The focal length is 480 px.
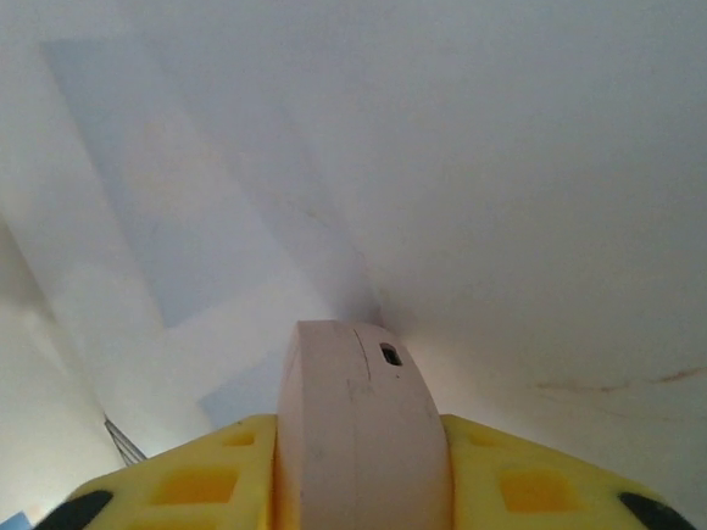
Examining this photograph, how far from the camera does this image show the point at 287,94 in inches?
4.07

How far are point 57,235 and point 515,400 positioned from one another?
375 mm

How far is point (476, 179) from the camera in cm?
7.8

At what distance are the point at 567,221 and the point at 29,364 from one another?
2.324 feet

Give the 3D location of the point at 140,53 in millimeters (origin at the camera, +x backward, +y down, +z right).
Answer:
(-145, -64, -64)

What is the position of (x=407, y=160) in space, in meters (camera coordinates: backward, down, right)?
(-0.087, -0.019, 0.010)

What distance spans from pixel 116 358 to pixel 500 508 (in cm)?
40.0

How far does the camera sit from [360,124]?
0.302ft

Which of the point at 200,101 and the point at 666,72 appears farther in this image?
the point at 200,101

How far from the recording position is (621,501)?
6.1 cm

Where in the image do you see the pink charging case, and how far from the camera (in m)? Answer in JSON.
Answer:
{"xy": [356, 440], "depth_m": 0.070}

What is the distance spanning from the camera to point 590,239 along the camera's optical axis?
0.07 m

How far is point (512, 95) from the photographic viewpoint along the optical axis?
0.224 feet

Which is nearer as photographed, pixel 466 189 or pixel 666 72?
pixel 666 72

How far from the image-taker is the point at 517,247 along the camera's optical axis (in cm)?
7.8

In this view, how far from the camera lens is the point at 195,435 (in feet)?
0.98

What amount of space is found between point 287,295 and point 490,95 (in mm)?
87

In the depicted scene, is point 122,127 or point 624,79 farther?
point 122,127
